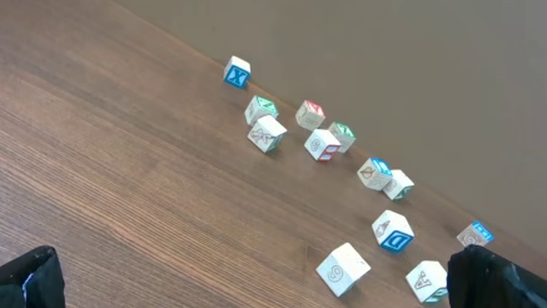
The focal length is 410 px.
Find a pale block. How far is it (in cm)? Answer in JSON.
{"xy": [374, 173], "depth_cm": 54.8}
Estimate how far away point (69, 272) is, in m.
0.252
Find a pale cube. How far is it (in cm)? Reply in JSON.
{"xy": [393, 233], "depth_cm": 44.8}
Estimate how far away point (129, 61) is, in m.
0.488
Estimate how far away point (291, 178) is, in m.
0.472
